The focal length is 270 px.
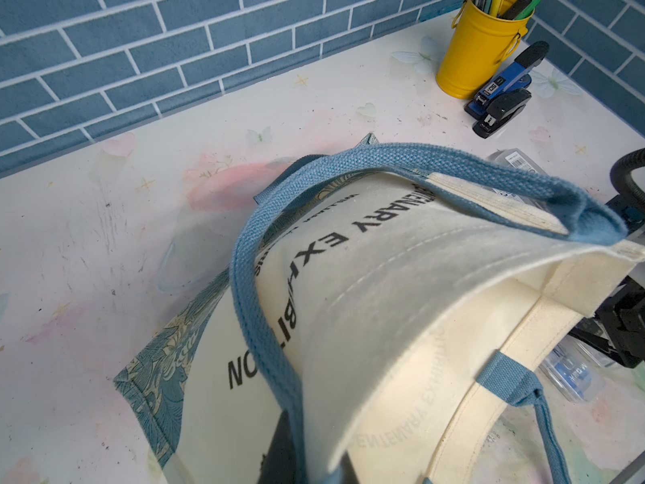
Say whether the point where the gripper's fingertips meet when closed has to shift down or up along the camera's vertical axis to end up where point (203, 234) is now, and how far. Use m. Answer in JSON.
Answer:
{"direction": "up", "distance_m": 0.065}

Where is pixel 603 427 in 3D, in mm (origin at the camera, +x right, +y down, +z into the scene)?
(327, 202, 324)

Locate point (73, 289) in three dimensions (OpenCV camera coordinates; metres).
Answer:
(-0.331, 0.058, 0.336)

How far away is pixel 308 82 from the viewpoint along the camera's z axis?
526mm

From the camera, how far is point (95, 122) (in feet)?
1.46

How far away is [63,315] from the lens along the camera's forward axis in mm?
321

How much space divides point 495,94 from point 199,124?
1.618 feet

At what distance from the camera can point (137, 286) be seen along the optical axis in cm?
34.3

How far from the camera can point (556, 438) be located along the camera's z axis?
1.033 feet

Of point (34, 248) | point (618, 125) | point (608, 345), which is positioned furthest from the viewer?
point (618, 125)

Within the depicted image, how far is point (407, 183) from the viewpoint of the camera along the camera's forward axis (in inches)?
6.13

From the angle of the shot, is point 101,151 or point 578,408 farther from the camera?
point 101,151

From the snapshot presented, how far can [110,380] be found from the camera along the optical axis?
29.6cm

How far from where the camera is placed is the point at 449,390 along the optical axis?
8.44 inches

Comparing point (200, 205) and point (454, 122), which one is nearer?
point (200, 205)

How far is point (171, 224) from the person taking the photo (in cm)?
38.5

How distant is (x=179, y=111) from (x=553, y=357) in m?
0.66

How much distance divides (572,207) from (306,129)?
0.43 meters

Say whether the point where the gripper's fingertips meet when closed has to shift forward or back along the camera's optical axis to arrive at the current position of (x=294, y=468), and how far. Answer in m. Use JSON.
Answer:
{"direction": "back", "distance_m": 0.027}

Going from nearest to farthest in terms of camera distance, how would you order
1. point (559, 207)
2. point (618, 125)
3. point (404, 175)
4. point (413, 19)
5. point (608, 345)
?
point (559, 207) → point (404, 175) → point (608, 345) → point (618, 125) → point (413, 19)

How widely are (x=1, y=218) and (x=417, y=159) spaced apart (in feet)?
1.86

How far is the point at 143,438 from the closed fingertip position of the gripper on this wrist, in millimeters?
304

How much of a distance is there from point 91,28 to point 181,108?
14.3cm

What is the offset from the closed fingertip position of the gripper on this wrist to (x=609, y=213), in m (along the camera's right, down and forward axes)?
(0.118, -0.066, 0.022)

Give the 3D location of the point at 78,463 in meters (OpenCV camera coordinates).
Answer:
(-0.262, 0.222, 0.262)

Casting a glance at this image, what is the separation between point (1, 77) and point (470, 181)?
1.885ft

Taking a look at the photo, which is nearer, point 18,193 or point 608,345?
point 608,345
